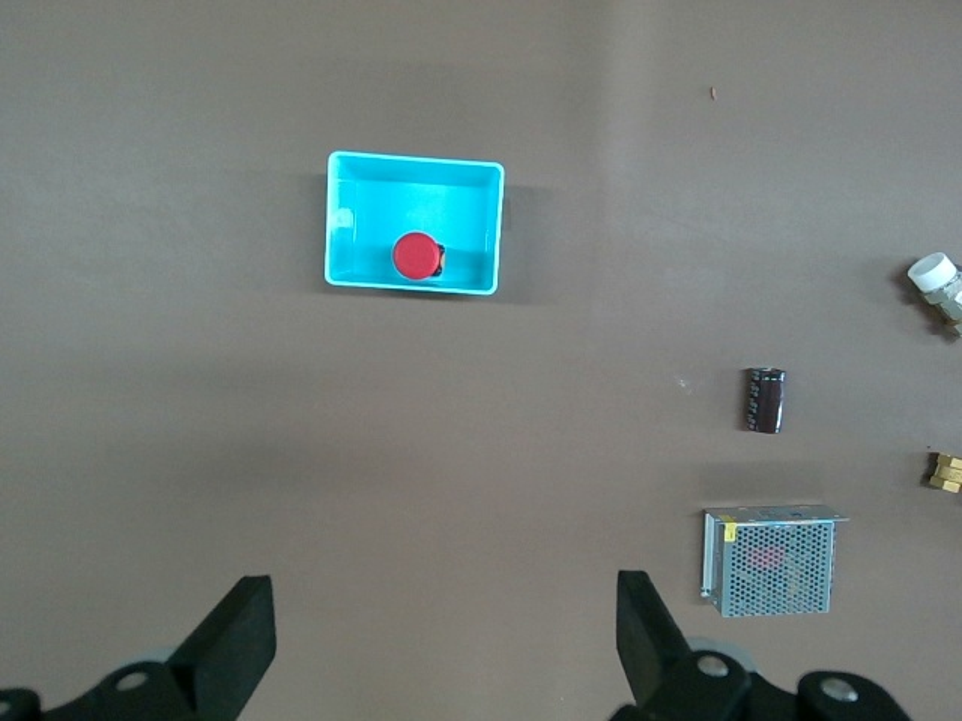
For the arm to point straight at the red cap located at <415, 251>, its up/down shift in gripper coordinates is 12.8 centimetres up.
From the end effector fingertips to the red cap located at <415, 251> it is 35.1 centimetres.
